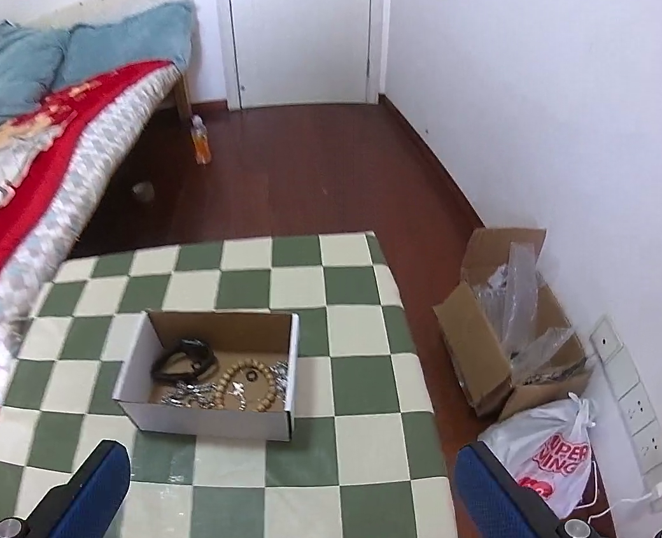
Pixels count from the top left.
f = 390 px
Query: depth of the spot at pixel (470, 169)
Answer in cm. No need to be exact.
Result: 141 centimetres
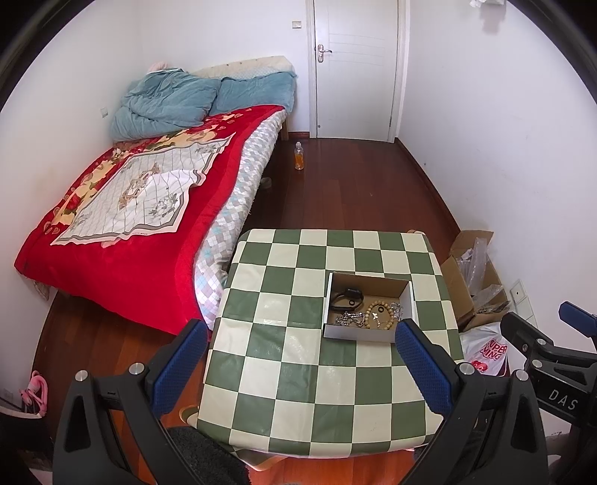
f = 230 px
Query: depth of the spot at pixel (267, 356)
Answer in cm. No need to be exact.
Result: 44 centimetres
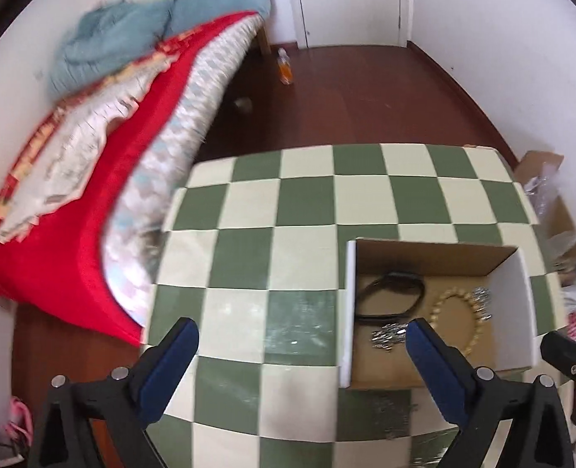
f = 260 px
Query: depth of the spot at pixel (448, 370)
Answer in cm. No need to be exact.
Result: 7 centimetres
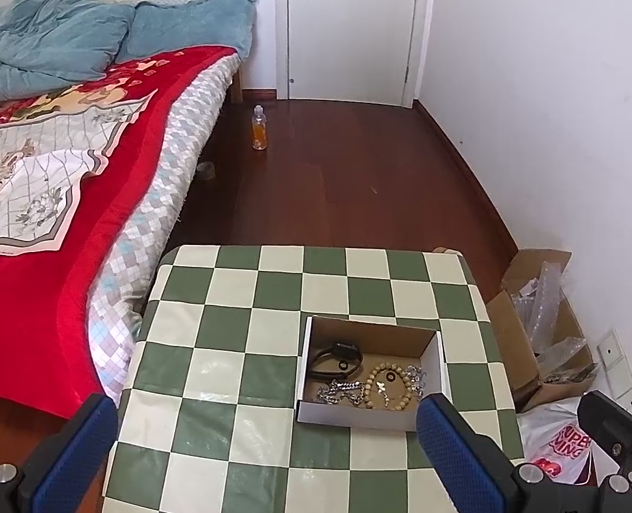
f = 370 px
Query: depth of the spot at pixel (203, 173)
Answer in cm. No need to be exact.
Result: 157 centimetres
